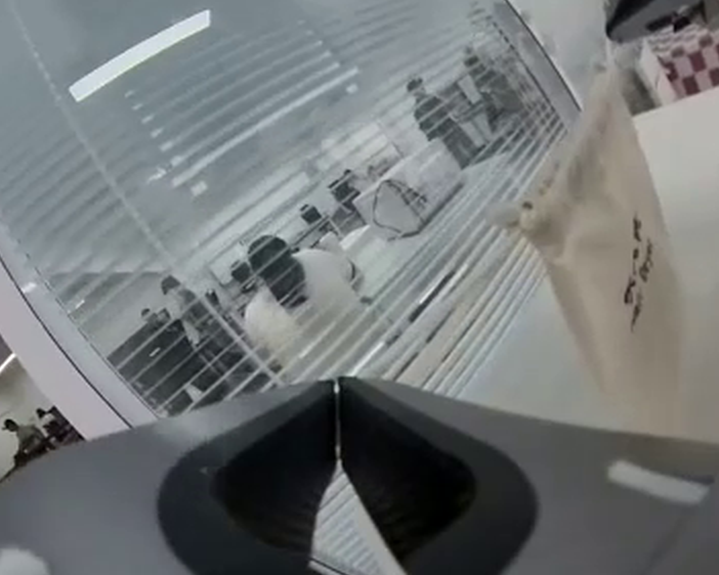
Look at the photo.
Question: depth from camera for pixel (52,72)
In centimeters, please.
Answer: 22.3

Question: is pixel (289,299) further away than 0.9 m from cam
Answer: Nope

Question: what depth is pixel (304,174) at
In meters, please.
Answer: 0.385

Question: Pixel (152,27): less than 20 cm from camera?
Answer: Nope

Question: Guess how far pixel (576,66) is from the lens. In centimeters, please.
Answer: 63.2

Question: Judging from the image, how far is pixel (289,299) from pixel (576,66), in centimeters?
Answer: 95.3

